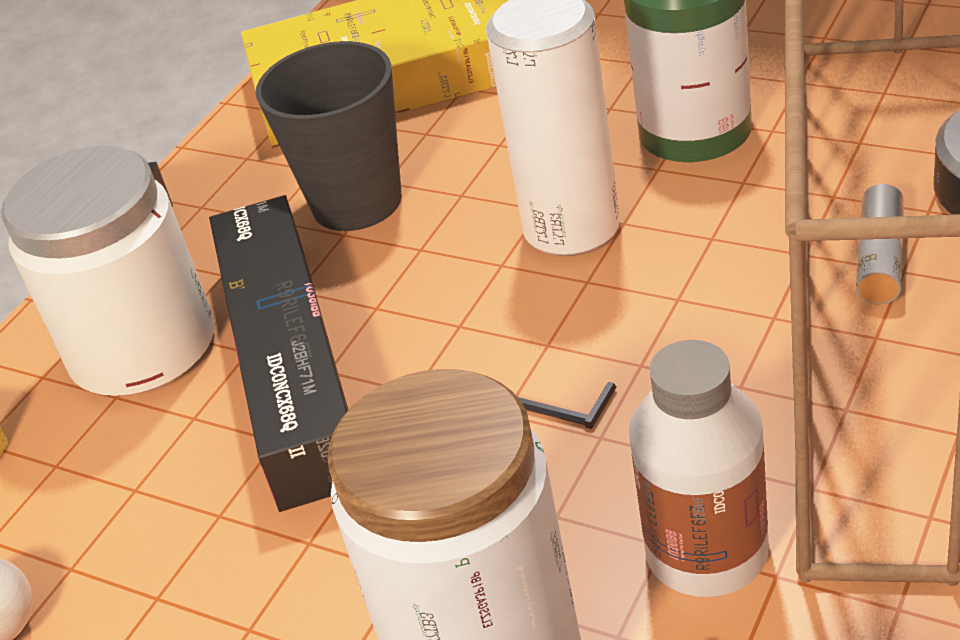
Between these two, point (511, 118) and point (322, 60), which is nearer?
point (511, 118)

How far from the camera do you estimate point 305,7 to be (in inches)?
96.37

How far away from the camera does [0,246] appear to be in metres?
2.07

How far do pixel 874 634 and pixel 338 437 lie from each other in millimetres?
234

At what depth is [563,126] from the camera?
2.373 feet

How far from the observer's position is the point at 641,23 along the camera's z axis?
781mm

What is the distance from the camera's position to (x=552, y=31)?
0.70 meters

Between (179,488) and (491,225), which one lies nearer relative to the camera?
(179,488)

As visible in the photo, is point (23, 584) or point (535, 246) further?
point (535, 246)

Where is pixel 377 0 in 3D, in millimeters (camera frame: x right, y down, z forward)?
(-67, -207, 953)

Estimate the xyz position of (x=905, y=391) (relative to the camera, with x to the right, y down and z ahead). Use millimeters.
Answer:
(194, 33, 671)

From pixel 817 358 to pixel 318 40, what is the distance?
40.0cm

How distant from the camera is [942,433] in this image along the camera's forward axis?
649 millimetres

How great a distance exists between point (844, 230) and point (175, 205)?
50.3cm

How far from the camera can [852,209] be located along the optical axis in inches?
30.44

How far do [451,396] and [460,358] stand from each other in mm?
233

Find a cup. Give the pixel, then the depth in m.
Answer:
(340, 142), 0.781 m

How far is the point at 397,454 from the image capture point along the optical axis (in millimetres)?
487
